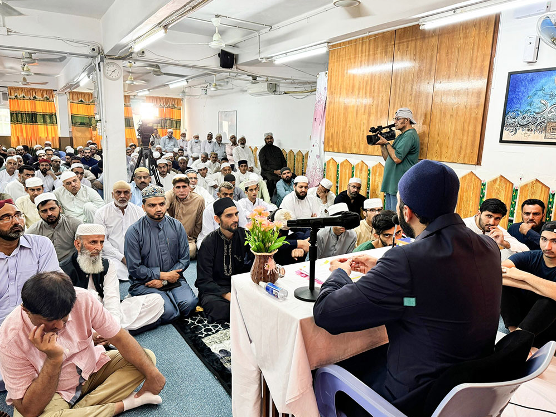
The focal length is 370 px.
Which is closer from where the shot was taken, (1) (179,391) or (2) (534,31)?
(1) (179,391)

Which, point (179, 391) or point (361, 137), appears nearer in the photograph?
point (179, 391)

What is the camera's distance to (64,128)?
14.2 meters

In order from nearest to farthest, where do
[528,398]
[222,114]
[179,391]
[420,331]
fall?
[420,331] < [528,398] < [179,391] < [222,114]

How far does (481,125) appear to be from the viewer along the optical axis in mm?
4172

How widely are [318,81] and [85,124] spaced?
11.2 m

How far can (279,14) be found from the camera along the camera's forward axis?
5870 mm

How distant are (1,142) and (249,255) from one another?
48.7ft

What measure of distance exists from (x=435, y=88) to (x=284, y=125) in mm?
6377

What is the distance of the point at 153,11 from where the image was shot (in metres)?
4.14

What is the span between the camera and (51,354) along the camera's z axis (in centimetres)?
174

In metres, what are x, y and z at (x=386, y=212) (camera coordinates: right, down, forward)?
(0.89, 0.03, 3.07)

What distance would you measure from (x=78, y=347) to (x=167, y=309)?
49.9 inches

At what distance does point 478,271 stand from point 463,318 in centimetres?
17

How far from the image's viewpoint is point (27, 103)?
1391 centimetres

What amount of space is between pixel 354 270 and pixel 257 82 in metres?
8.75

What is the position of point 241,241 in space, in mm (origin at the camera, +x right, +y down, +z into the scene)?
(-338, 305, 3465)

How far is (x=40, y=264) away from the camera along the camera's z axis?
8.89ft

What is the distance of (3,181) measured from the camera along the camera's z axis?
7.30m

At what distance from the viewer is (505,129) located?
157 inches

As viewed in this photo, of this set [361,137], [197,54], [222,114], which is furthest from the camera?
[222,114]

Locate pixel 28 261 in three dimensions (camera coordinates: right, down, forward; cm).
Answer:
(-179, 38, 266)
